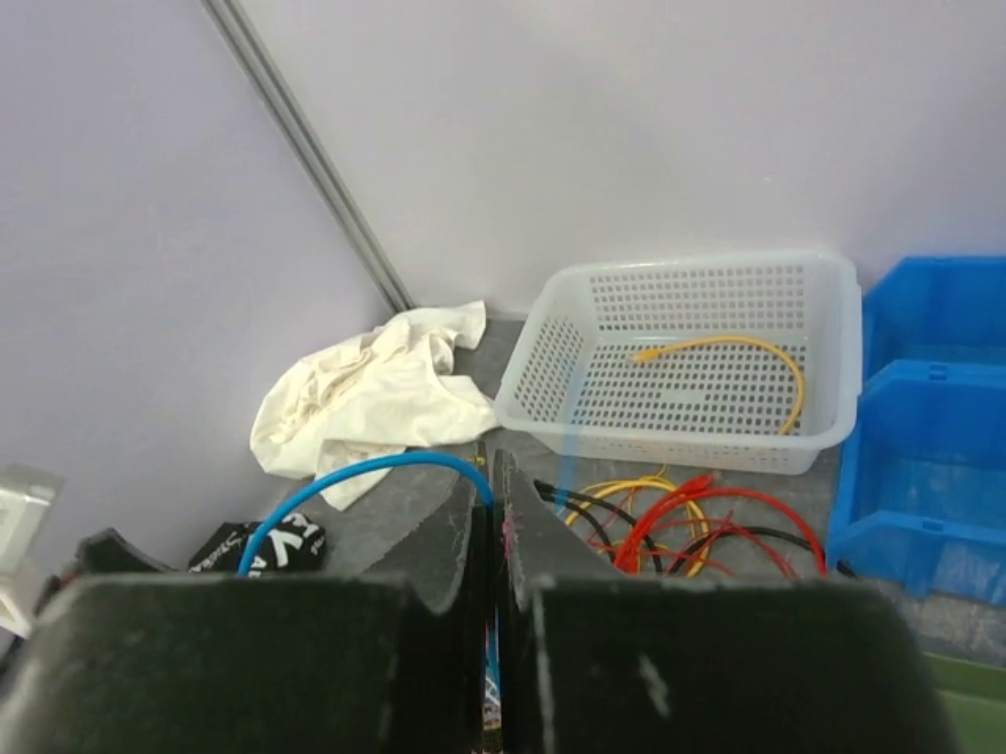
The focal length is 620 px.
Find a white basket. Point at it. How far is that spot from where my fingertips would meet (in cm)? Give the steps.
Where the fingertips would meet: at (491, 464), depth ≈ 14.9 cm
White basket: at (708, 407), depth ≈ 69.1 cm
Ahead = object depth - fingertip depth = 69.1 - 14.9 = 54.2 cm
Right of the fingertips ≈ 23.6 cm
Down from the fingertips ≈ 1.2 cm
Total distance = √(ahead² + right² + down²) = √(54.2² + 23.6² + 1.2²) = 59.1 cm
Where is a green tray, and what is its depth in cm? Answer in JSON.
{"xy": [972, 690], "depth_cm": 43.4}
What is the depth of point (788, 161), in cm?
60.0
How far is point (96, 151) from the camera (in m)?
0.669
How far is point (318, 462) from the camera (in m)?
0.817
